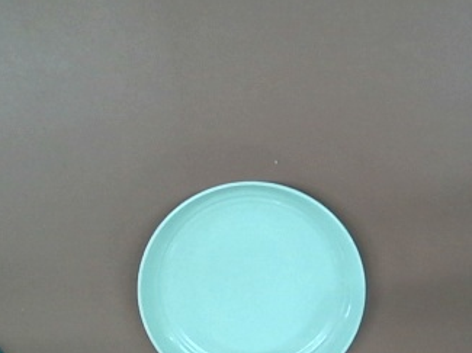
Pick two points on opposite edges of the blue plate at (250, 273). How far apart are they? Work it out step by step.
Actual size ~ 19.8 cm
Edge pixels: (138, 289), (365, 289)
Size in the image = 365 - 138 = 227 px
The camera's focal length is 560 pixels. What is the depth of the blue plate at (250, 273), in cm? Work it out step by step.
Depth = focal length * actual size / size in the image = 560 * 19.8 / 227 = 48.8 cm
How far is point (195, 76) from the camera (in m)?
0.466
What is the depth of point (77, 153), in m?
0.481
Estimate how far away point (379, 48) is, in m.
0.462
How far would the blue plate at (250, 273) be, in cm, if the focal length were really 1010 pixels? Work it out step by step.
Depth = focal length * actual size / size in the image = 1010 * 19.8 / 227 = 88.1 cm
